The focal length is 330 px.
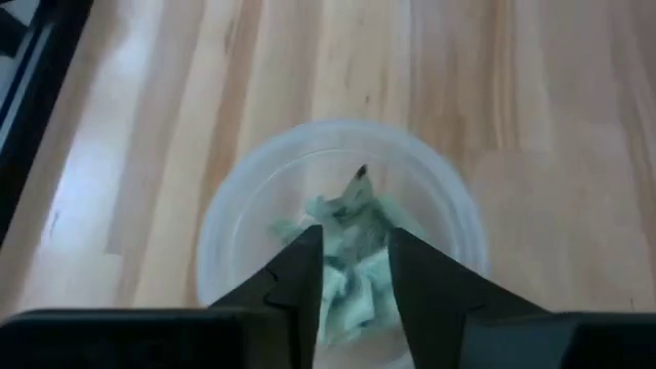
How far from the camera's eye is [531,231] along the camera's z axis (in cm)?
16.1

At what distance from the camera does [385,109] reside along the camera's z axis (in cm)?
19.2

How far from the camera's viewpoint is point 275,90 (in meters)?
0.205

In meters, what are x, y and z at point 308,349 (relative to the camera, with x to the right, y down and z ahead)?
(-0.005, 0.037, 0.076)

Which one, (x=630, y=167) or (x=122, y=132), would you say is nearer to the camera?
(x=630, y=167)

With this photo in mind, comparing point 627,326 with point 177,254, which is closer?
point 627,326

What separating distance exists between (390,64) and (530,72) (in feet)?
0.261

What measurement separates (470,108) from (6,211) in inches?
11.08

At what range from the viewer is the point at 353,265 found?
141 millimetres

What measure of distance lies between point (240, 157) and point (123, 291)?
95 mm

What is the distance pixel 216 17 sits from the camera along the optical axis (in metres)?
0.230

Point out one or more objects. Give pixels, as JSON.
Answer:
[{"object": "clear cup", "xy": [338, 128]}]

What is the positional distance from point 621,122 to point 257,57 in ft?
0.690

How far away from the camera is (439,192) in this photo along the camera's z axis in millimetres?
125

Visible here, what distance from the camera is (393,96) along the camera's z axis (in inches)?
7.63

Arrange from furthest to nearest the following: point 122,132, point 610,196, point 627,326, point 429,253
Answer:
point 122,132 > point 610,196 > point 429,253 > point 627,326

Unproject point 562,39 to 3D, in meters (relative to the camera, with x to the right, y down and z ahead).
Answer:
(0.135, -0.086, 0.192)

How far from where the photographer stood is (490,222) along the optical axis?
16.4cm
